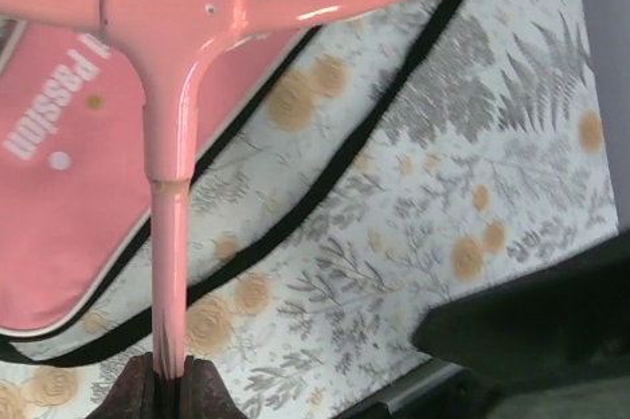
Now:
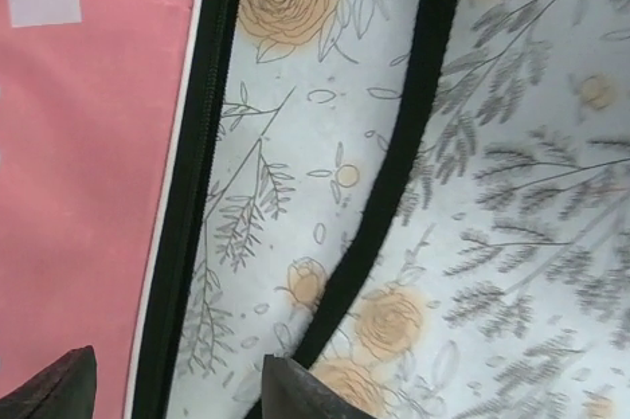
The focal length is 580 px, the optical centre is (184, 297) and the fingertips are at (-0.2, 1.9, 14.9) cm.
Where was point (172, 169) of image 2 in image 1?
[220, 135]
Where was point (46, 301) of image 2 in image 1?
[119, 151]
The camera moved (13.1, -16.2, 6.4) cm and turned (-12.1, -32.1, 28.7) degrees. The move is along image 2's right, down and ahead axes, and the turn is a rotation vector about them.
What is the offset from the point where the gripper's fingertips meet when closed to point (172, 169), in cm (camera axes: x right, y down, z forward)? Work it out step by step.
Match in image 1: (220, 135)
Lens distortion: small
Corrected for the turn = (220, 135) rotated by (12.1, 32.1, -28.7) degrees = (451, -141)
Parallax in y = -141 - 169 = -310 px
Pixels from centre = -141 - 297 = -438 px
Depth = (focal length * move down - pixels from centre * move ahead) / parallax = (580 * (-16.2) - (-438) * 6.4) / (-310) = (-9396 - (-2803.2)) / (-310) = -6592.8 / (-310) = 21.3 cm
Right of the camera = (x - centre x) * depth / focal length = (172 - 184) * 21.3 / 580 = -0.4 cm
Down from the camera = (y - centre y) * depth / focal length = (169 - 297) * 21.3 / 580 = -4.7 cm
From the fingertips = (right, down, depth) - fingertips = (-0.4, -4.7, 21.3) - (-0.2, 1.9, 14.9) = (-0.2, -6.6, 6.4) cm
Between the fingers? no
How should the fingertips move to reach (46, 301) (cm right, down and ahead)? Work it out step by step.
Match in image 1: (119, 151)
Lens distortion: small
Corrected for the turn = (119, 151) rotated by (12.1, 32.1, -28.7) degrees = (346, -31)
Parallax in y = -31 - 301 = -332 px
Pixels from centre = -31 - 297 = -328 px
Depth = (focal length * move down - pixels from centre * move ahead) / parallax = (580 * (-16.2) - (-328) * 6.4) / (-332) = (-9396 - (-2099.2)) / (-332) = -7296.8 / (-332) = 22.0 cm
Right of the camera = (x - centre x) * depth / focal length = (46 - 184) * 22.0 / 580 = -5.2 cm
Down from the camera = (y - centre y) * depth / focal length = (301 - 297) * 22.0 / 580 = 0.2 cm
From the fingertips = (right, down, depth) - fingertips = (-5.2, 0.2, 22.0) - (-0.2, 1.9, 14.9) = (-5.0, -1.7, 7.1) cm
Between the fingers? no
